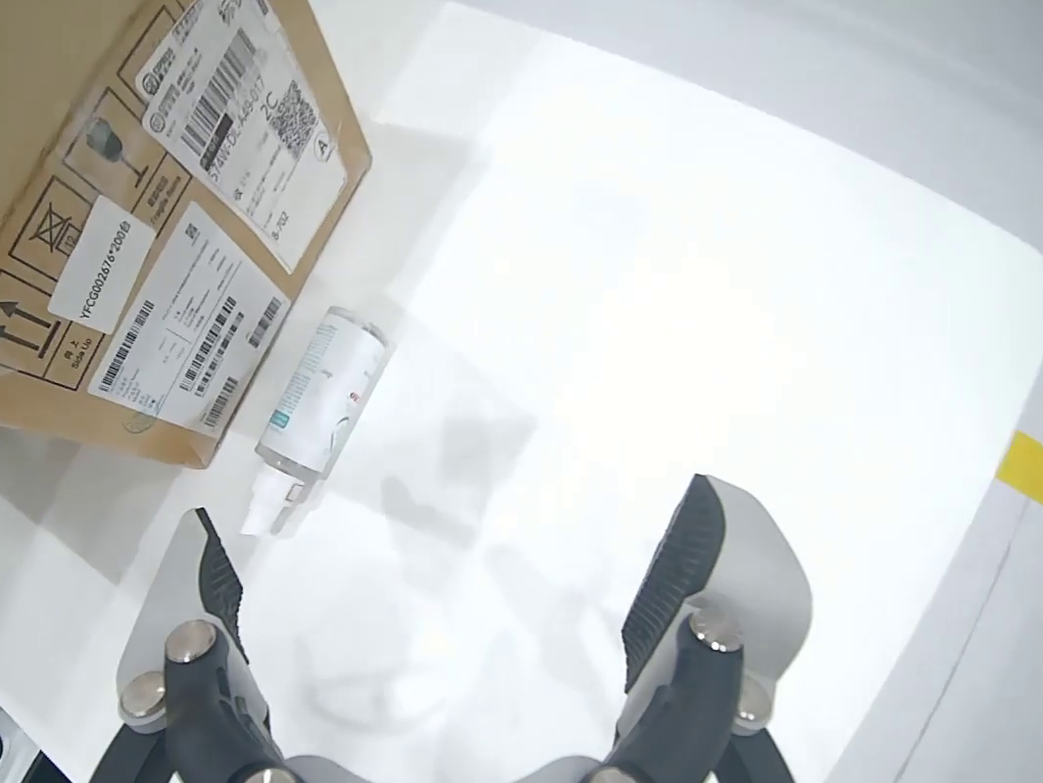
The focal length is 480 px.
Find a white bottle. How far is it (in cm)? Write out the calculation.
Location: (319, 395)
Edges: (252, 532), (364, 322)
Apparent size = √((364 - 252)² + (532 - 322)²) = 238 px
Real size ≈ 14.5 cm
Distance from the camera = focal length · real size / apparent size = 480 · 14.5 / 238 = 29.2 cm
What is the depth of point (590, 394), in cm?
27.7
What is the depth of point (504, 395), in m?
0.285
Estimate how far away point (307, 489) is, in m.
0.291
